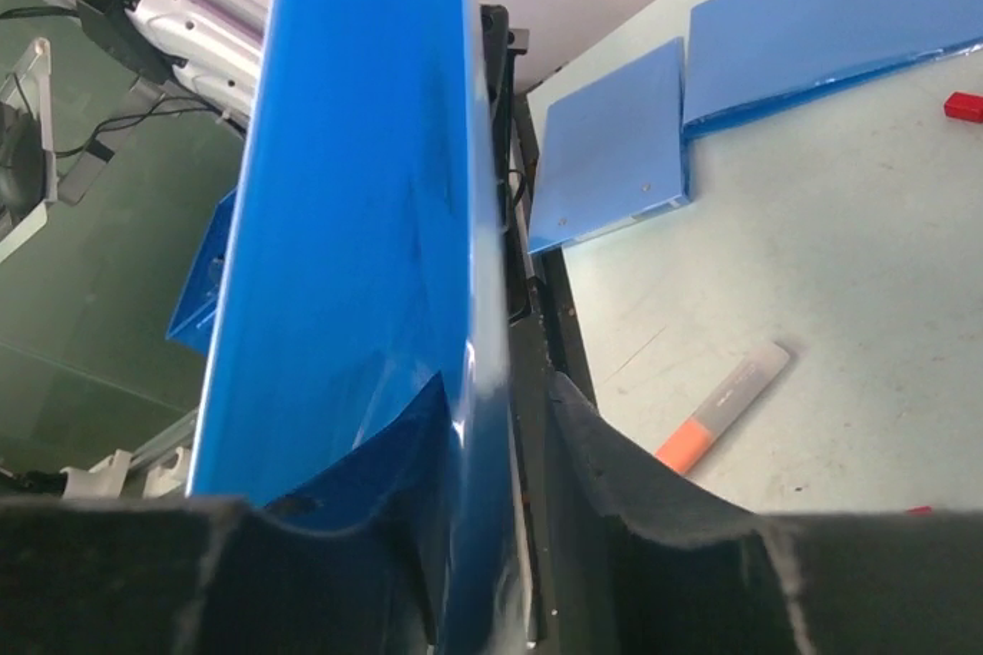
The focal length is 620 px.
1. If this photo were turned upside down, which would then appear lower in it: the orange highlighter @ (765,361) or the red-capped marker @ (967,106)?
the red-capped marker
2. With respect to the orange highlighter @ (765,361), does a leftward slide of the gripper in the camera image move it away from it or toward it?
away from it
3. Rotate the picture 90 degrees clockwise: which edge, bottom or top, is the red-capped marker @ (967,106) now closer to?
bottom
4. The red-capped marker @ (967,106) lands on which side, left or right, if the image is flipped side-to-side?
left
